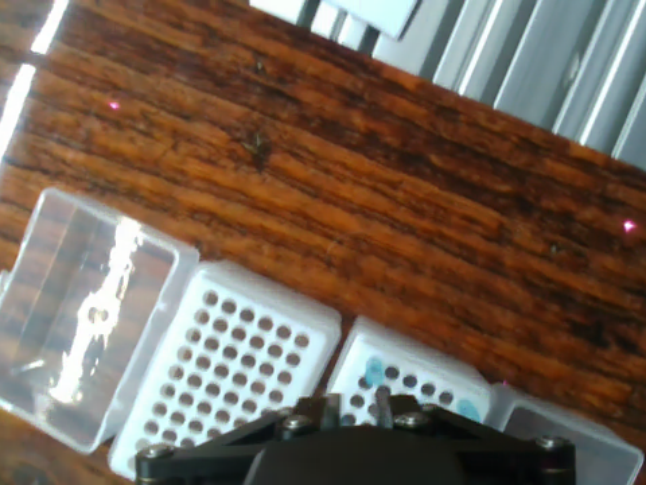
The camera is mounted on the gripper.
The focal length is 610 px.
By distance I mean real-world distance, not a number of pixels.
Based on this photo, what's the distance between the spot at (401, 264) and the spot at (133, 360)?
16.1 centimeters
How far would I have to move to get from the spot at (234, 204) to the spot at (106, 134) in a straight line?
8.7 centimeters
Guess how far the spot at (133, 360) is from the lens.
33.8 centimeters
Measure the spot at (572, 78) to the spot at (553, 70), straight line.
1.2 centimeters
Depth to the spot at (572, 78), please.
35.7 centimeters
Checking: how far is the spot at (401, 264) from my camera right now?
36.9 centimeters
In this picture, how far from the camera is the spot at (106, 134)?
37.7 centimeters
